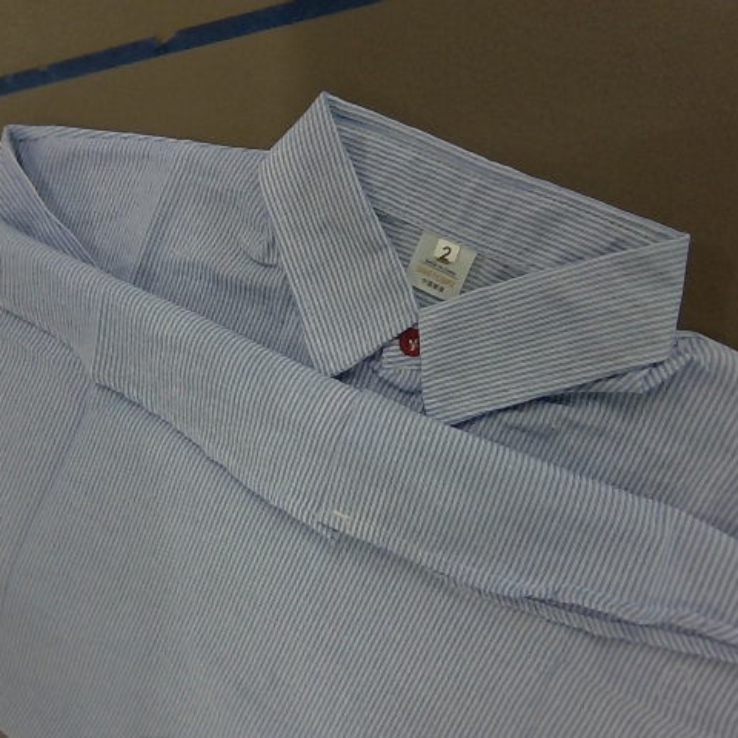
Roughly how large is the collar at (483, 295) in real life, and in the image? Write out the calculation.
True size ≈ 17.3 cm
Edge pixels: (267, 210), (652, 362)
Size in pixels = √((652 − 267)² + (362 − 210)²) = 414 px
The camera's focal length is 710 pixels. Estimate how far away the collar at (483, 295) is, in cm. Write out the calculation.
Distance = focal length × true size / size in pixels = 710 × 17.3 / 414 = 29.7 cm
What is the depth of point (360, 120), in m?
0.313
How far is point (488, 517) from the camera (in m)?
0.284
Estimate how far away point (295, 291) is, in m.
0.318
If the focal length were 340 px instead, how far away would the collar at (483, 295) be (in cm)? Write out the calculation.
Distance = focal length × true size / size in pixels = 340 × 17.3 / 414 = 14.2 cm
